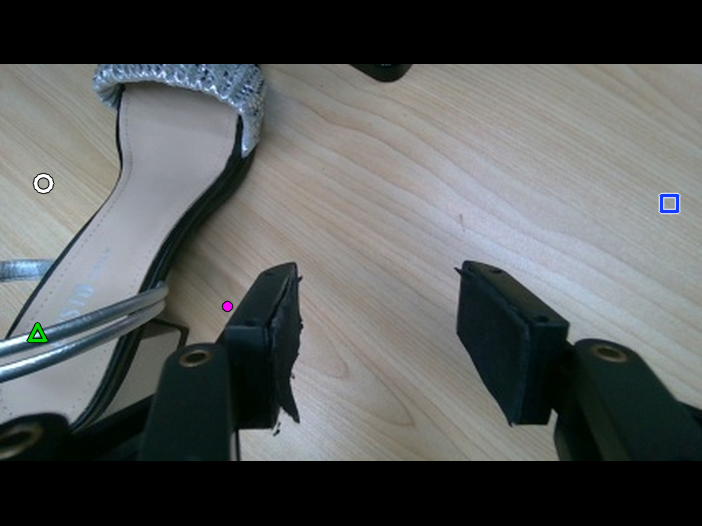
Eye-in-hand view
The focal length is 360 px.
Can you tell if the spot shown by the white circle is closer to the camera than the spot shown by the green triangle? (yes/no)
No
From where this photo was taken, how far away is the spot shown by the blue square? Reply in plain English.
I'd estimate 7.3 inches.
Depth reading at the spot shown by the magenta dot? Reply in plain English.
Somewhere near 7.7 inches.
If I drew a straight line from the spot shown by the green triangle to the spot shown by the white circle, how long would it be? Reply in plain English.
They're about 6.2 inches apart.
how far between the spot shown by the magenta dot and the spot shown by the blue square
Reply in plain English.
Just about 9.4 inches.
